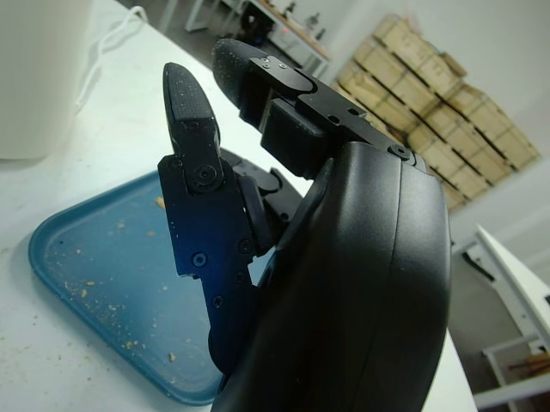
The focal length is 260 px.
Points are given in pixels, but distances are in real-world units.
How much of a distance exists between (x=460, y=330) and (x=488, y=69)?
2534mm

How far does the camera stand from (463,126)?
251.8cm

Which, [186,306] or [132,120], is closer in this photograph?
[186,306]

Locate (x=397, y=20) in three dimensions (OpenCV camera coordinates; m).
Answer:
(1.180, -1.663, 2.332)

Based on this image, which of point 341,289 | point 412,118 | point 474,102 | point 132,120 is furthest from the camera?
point 412,118

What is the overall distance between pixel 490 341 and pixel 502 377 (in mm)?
390

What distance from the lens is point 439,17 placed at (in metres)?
2.47

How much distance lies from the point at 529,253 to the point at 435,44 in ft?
8.64

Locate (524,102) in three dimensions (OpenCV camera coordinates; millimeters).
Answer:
(2706, -1058, 2649)

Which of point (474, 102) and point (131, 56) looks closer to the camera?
point (131, 56)

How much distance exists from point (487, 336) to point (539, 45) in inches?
111.75

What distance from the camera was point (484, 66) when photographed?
2577 millimetres

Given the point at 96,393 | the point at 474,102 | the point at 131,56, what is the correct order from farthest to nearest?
the point at 474,102 → the point at 131,56 → the point at 96,393

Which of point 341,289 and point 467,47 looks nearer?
point 341,289

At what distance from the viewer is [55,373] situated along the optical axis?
0.14m

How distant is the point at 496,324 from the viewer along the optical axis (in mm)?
2597

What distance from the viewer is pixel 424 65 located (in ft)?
8.06

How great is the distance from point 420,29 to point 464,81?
694 millimetres

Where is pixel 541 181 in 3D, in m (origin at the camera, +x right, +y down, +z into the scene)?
(2.875, -0.225, 2.640)

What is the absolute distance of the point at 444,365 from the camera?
36.2 centimetres

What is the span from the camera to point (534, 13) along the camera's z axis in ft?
7.48

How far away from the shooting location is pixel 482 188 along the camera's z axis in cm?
278.8

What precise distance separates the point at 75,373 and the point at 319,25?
320.9 centimetres
